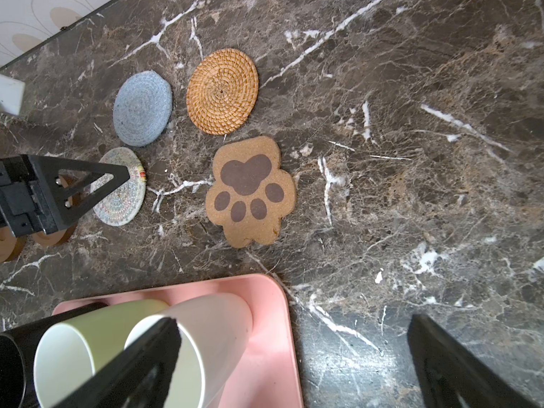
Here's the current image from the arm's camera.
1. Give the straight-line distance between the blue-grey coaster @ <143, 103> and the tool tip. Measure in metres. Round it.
The blue-grey coaster @ <143, 103> is 0.38 m away.
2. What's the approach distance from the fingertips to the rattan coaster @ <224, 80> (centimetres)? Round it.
About 28 cm along the axis.
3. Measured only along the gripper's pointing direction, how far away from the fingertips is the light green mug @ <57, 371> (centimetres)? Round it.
I'd say 7 cm.
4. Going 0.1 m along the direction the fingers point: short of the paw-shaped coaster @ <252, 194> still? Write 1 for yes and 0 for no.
1
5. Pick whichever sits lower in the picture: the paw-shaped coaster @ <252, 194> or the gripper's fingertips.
The gripper's fingertips are lower in the picture.
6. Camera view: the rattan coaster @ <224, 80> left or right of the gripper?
Left, as far as I can tell.
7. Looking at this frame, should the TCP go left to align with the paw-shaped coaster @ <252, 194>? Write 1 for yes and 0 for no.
1
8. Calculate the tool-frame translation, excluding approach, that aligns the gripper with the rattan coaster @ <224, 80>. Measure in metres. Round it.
Move the gripper 0.09 m left and 0.07 m up.
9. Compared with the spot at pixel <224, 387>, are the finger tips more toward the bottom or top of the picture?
The finger tips are nearer the top of the picture than the spot at pixel <224, 387>.
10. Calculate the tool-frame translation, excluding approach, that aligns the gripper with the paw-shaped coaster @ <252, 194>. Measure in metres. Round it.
You'd move 0.05 m left and 0.04 m down.
